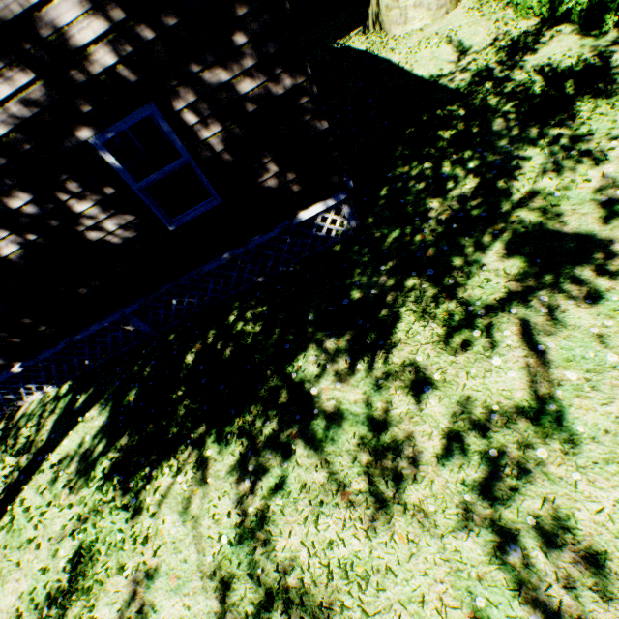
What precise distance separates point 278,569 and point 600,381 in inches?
164

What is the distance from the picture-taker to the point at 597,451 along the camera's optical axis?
3.09 meters

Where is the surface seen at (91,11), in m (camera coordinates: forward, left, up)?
(3.42, 2.41, 3.30)

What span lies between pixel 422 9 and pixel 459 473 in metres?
14.5

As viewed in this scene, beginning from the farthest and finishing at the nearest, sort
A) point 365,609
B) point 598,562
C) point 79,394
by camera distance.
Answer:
point 79,394
point 365,609
point 598,562

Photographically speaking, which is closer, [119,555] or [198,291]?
[119,555]

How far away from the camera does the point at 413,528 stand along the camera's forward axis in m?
3.29

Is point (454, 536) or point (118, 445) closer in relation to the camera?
point (454, 536)

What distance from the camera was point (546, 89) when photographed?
6832mm

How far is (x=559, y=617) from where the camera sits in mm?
2582

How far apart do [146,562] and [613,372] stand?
6.19 m

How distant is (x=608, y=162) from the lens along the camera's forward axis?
5090mm

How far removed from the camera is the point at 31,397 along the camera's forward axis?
7.38 metres

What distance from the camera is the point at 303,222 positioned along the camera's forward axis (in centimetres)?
604

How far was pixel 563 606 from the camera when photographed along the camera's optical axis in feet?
8.55

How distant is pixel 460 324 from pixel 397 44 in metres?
11.5

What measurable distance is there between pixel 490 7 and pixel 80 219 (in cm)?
1299

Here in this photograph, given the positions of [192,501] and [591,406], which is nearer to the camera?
[591,406]

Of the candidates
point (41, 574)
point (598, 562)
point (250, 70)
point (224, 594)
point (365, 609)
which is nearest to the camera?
point (598, 562)

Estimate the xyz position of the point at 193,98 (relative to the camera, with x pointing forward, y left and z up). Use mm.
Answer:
(4180, 1561, 2854)

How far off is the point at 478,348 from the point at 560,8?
33.9ft

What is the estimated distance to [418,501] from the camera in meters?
3.34

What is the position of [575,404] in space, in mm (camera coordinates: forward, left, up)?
(3379, -2909, -1040)
